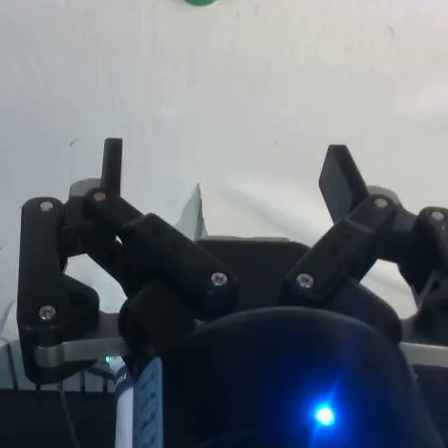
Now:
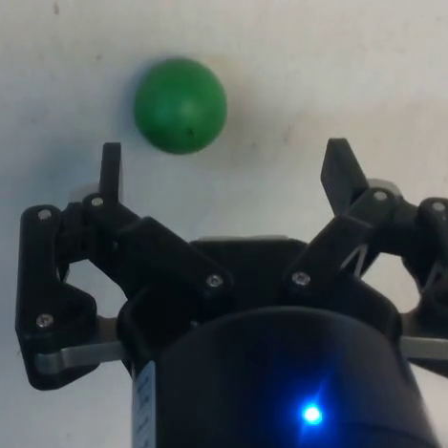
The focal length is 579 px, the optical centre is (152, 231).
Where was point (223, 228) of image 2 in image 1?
[214, 63]
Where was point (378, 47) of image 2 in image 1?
out of view
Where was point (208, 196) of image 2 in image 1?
[209, 38]
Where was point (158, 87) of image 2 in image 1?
out of view
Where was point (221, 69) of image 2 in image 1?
out of view
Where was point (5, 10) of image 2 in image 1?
out of view
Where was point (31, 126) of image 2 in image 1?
out of view
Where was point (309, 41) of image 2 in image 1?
out of view
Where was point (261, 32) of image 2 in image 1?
out of view
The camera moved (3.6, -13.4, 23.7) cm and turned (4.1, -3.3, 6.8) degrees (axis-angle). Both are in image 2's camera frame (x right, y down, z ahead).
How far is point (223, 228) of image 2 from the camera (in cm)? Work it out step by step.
Match in image 1: (214, 63)
Lens distortion: small
With the camera's turn undone = (214, 63) rotated by (-4.1, 3.3, -6.8) degrees = (229, 98)
Disparity in y = 98 - 228 = -130 px
Pixels from centre = 98 - 231 = -133 px
Depth = (focal length * move down - pixels from centre * move ahead) / disparity = (579 * (-13.4) - (-133) * 23.7) / (-130) = (-7758.6 - (-3152.1)) / (-130) = -4606.5 / (-130) = 35.4 cm
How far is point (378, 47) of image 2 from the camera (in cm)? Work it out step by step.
Match in image 1: out of view, so can't triangulate
Depth by eye: about 28.1 cm
